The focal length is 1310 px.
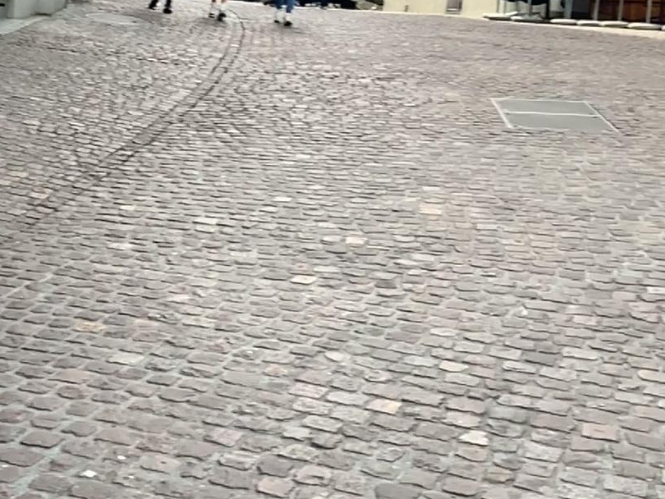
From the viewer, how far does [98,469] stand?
125 inches

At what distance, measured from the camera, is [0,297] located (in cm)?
462

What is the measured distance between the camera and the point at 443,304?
4.87 meters

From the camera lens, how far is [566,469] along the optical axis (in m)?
3.43

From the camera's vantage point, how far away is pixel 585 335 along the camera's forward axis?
4586 millimetres

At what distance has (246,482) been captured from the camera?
318 cm

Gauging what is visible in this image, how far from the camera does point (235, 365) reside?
158 inches
